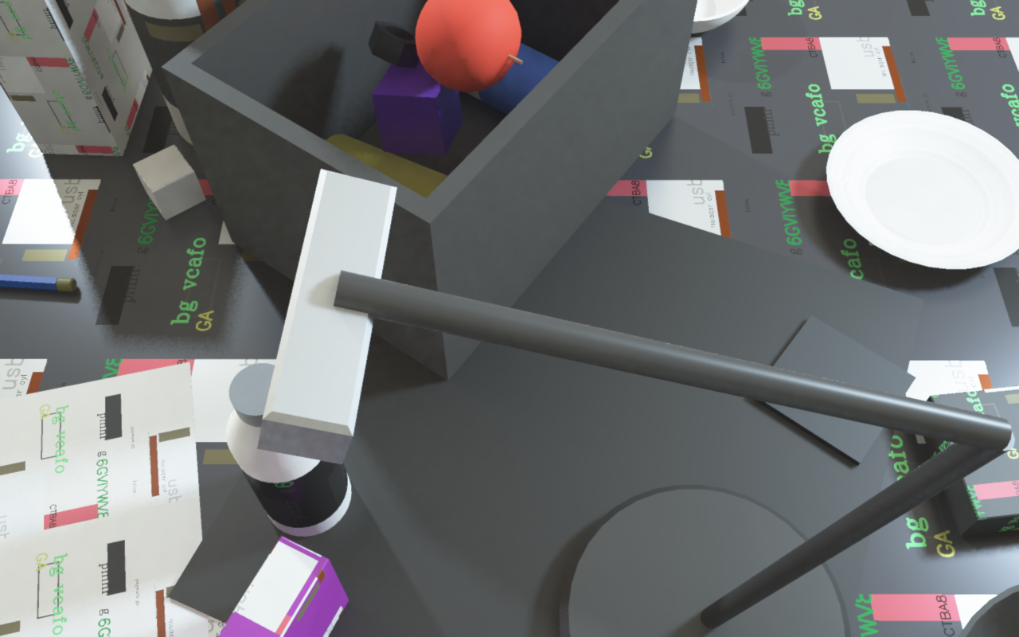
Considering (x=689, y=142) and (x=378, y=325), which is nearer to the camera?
(x=378, y=325)

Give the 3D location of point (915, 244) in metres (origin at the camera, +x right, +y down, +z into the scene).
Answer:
(0.296, -0.054, 0.706)

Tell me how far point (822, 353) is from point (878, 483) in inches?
3.72

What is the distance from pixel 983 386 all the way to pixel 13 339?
26.03 inches

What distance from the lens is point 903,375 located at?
0.65 meters

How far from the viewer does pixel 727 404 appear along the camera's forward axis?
0.64m

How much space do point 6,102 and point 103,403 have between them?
310 mm

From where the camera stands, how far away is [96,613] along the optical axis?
1.867 feet

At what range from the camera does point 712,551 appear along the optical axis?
1.862ft

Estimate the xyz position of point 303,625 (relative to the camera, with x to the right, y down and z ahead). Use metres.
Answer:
(-0.108, 0.162, 0.510)

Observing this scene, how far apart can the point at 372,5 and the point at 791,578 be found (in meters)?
0.47

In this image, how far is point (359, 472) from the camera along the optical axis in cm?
61.4

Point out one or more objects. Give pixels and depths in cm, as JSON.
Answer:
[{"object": "nut", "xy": [394, 44], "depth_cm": 64.3}]

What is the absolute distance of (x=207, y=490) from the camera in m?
0.61

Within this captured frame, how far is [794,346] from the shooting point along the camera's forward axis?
657 mm

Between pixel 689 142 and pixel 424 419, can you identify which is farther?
pixel 689 142

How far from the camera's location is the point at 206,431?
24.90 inches

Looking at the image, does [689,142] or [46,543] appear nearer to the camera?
[46,543]
